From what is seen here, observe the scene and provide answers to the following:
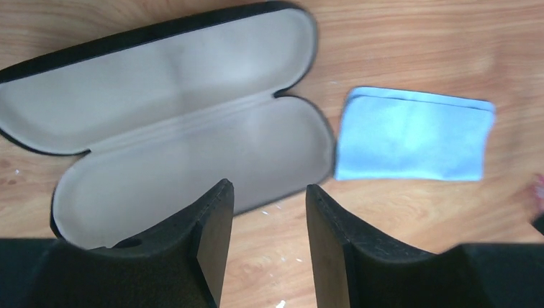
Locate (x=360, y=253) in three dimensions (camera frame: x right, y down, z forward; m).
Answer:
(0.019, 0.021, 0.067)

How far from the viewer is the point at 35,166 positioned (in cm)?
17.5

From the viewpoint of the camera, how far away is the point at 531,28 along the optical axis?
24.6 centimetres

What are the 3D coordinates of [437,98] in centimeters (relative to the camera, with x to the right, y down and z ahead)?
(12.9, -4.3, 24.0)

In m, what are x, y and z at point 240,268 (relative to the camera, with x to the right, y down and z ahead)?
(-0.024, 0.086, 0.236)

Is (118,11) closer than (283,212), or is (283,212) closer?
(118,11)

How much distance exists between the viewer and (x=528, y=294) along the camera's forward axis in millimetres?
30

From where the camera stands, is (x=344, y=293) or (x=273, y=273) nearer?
(x=344, y=293)

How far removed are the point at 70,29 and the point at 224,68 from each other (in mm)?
83

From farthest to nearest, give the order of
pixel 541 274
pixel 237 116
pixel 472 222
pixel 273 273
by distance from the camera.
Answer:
pixel 472 222 > pixel 273 273 > pixel 237 116 > pixel 541 274

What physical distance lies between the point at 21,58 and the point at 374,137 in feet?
0.731

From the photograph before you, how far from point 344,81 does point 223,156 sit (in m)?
0.097

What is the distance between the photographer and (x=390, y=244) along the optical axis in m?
0.078

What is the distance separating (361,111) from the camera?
22.2 centimetres

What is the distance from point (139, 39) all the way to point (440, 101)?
21.8cm

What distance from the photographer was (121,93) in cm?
17.7

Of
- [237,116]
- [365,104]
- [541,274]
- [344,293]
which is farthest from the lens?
[365,104]

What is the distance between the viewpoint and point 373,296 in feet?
0.175

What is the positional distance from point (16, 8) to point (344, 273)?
19.3 centimetres

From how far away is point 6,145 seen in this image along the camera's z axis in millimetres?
168

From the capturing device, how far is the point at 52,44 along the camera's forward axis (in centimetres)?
16.0

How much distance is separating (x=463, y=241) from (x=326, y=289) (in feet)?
0.890

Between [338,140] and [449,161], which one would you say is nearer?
[338,140]
